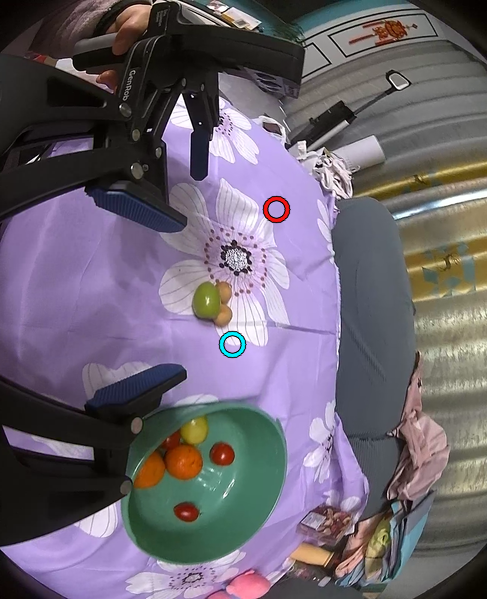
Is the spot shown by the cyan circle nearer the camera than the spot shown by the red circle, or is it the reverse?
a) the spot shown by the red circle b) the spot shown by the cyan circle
b) the spot shown by the cyan circle
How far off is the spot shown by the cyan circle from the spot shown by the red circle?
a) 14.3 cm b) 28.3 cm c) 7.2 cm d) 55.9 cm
b) 28.3 cm
